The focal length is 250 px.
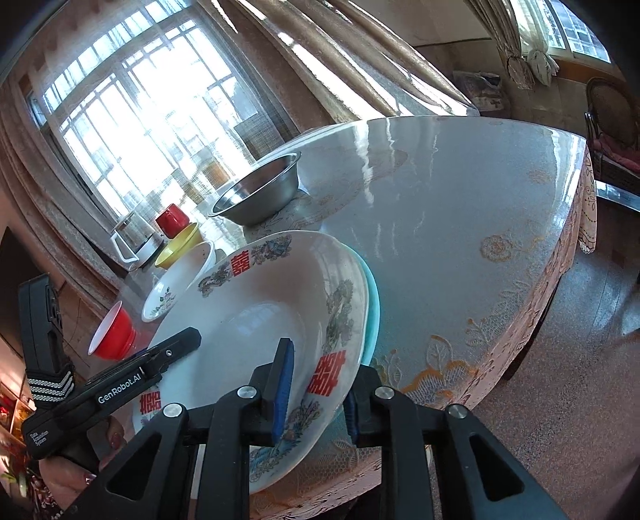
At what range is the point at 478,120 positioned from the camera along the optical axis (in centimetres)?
28.6

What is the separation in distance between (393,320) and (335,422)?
69 mm

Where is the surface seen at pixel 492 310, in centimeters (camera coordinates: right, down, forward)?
(10.0, 1.8, 11.2)

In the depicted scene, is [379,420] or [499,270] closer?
[379,420]

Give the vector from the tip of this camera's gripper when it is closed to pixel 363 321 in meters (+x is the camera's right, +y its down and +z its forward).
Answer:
(0.019, -0.019, -0.031)

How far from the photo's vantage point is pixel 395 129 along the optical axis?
0.40m

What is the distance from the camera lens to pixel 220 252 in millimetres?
356

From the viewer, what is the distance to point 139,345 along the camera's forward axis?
29.6 centimetres

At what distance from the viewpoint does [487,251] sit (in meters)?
0.14

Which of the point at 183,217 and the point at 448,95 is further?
the point at 448,95

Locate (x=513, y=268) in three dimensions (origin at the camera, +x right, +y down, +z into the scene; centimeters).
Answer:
(12.6, -0.7, 11.8)

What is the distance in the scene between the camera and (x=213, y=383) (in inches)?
6.16

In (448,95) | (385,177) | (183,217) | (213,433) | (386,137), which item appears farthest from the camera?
(448,95)

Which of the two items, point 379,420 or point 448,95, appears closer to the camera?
point 379,420

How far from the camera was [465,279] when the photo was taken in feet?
0.44

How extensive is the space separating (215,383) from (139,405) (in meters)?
0.07

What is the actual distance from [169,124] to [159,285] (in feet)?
3.40

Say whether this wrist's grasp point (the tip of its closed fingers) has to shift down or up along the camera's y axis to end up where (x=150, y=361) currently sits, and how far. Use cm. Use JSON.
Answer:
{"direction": "down", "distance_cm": 2.0}

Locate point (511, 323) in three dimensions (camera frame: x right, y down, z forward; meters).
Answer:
(0.107, 0.024, 0.100)

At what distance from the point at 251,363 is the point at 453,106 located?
5.057 feet

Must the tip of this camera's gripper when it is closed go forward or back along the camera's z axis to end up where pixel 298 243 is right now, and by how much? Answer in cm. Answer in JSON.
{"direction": "forward", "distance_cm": 4.5}

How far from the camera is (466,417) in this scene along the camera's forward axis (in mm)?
57

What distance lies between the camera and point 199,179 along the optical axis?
1031 mm

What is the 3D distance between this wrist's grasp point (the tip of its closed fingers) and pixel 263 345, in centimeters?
4.7

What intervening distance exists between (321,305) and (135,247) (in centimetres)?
76.3

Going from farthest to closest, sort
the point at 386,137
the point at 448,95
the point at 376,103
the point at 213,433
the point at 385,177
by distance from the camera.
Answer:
the point at 448,95
the point at 376,103
the point at 386,137
the point at 385,177
the point at 213,433

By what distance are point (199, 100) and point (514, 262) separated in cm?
131.1
